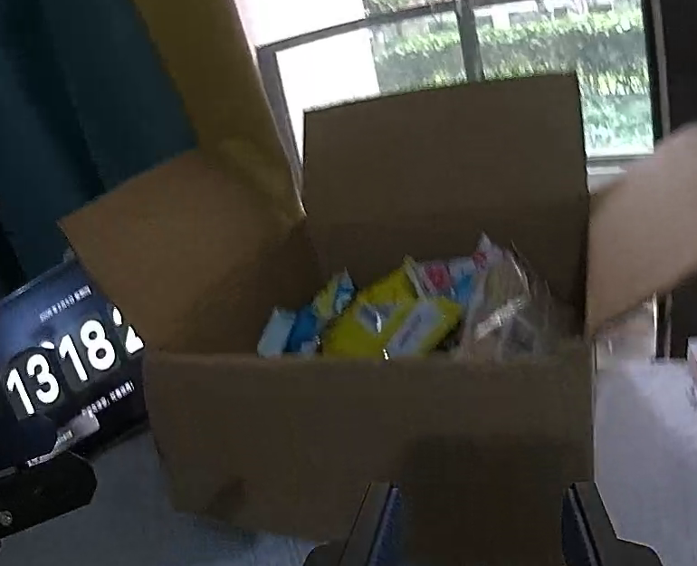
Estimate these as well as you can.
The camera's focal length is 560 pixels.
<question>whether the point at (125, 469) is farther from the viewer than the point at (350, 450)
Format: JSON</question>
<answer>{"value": true}</answer>
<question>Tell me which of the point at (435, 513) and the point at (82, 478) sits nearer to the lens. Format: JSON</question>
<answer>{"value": "point at (82, 478)"}</answer>
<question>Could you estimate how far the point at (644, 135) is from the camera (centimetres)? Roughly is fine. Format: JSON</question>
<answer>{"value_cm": 169}</answer>
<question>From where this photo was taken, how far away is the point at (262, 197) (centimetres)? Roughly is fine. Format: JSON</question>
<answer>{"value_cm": 52}</answer>
